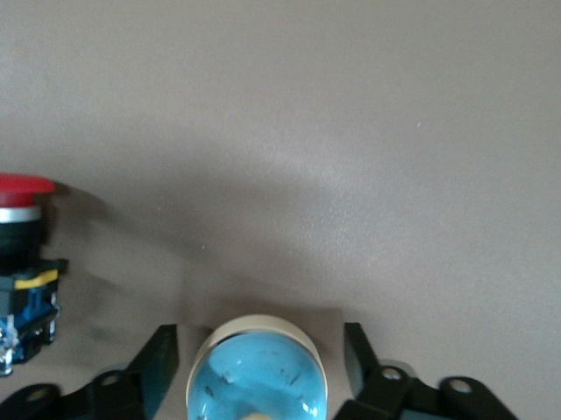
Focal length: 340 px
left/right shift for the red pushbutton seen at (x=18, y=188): Left by 0.09 meters.
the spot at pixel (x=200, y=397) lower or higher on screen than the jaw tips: Lower.
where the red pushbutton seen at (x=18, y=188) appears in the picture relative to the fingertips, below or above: Above.
